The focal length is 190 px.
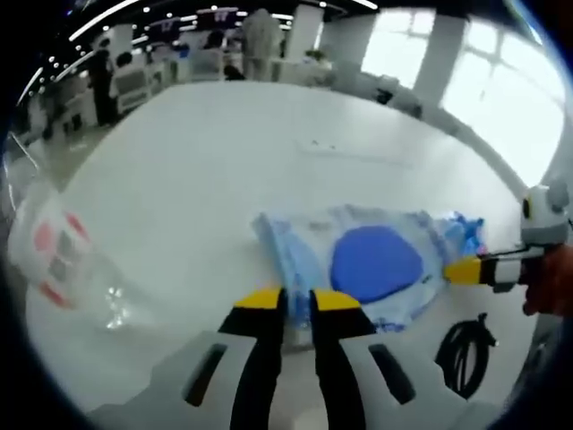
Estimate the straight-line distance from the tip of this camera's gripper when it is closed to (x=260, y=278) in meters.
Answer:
0.034

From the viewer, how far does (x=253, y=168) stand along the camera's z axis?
242 mm

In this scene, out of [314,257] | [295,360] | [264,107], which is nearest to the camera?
[295,360]

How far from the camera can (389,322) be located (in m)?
0.122

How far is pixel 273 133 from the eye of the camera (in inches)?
12.82

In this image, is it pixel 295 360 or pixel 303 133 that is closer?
pixel 295 360

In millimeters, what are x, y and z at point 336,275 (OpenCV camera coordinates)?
(33, 50, 140)

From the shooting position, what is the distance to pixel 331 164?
0.285 meters

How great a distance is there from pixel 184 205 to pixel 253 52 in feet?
7.962

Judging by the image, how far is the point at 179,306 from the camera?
114 millimetres

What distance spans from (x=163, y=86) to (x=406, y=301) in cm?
366.5

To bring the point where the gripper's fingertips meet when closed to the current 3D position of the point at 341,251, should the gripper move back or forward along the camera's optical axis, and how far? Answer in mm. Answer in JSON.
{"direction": "forward", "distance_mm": 34}

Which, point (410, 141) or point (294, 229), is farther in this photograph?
point (410, 141)

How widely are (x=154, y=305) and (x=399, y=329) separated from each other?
206 millimetres

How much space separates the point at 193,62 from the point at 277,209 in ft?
7.786

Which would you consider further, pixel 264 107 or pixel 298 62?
pixel 298 62

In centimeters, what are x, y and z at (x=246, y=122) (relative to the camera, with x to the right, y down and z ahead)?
(-9.4, -17.6, 34.2)

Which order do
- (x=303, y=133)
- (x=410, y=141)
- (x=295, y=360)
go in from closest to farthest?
(x=295, y=360), (x=303, y=133), (x=410, y=141)

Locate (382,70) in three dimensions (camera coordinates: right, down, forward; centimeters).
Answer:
(171.5, -271.7, 263.6)

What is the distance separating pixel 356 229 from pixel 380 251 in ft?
0.105

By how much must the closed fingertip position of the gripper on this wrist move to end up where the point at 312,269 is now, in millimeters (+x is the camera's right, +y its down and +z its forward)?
(16, -6, 16)

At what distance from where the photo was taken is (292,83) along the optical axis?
7.677 ft

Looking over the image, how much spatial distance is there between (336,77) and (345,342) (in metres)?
2.369

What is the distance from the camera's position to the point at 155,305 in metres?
0.108

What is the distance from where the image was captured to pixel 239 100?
0.441 m

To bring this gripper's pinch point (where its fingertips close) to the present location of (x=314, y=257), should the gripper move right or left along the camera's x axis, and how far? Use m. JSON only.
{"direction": "right", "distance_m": 0.019}

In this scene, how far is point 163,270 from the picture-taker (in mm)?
130
